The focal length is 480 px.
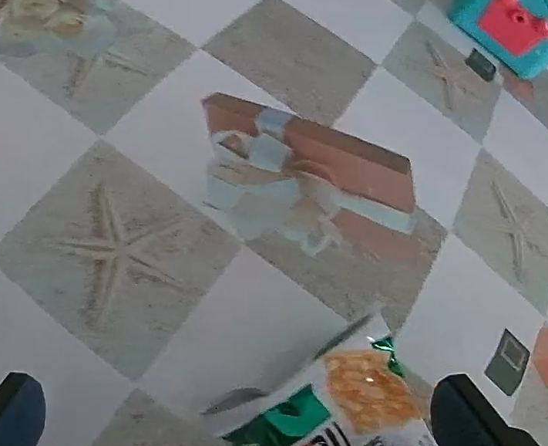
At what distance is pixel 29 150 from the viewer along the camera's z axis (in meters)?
0.16

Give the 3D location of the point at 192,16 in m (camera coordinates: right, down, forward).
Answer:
(-0.036, -0.096, 0.203)

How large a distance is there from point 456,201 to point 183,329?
0.438 feet

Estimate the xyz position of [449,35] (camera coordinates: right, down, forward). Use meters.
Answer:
(0.108, -0.114, 0.259)

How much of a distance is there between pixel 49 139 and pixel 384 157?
0.450ft

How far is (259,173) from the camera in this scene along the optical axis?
0.591 feet

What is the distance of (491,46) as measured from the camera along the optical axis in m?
0.26

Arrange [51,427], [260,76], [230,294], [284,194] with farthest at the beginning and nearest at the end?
[260,76] → [284,194] → [230,294] → [51,427]

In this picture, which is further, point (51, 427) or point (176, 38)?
point (176, 38)

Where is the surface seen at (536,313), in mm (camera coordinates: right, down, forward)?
(124, 41, 196)

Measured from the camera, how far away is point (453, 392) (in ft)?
0.32

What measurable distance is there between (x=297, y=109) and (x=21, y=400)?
15.4 cm

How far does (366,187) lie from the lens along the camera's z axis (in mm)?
192

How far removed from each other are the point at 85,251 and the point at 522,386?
18.6 centimetres

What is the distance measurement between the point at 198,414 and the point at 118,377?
0.092ft

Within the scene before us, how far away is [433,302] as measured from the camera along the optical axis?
0.593 feet

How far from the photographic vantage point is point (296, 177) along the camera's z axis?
18.4 centimetres

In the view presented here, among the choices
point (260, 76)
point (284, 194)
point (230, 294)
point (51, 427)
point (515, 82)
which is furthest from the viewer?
point (515, 82)

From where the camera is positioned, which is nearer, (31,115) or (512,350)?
(31,115)

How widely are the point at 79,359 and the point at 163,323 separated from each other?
1.18 inches

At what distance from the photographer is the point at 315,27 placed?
224 mm

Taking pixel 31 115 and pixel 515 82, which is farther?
pixel 515 82

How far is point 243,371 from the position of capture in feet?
0.49
